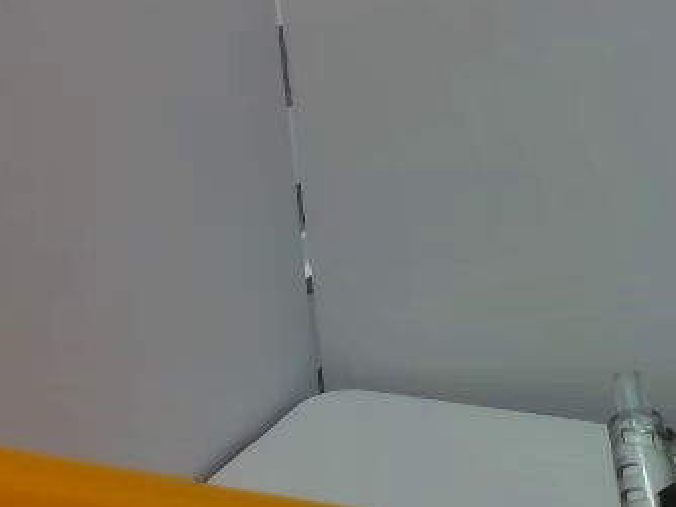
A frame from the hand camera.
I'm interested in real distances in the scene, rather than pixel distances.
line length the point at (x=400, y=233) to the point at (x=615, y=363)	14.1cm.
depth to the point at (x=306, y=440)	67.5cm.
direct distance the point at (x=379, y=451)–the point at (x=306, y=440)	4.6cm.
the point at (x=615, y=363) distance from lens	66.8cm.
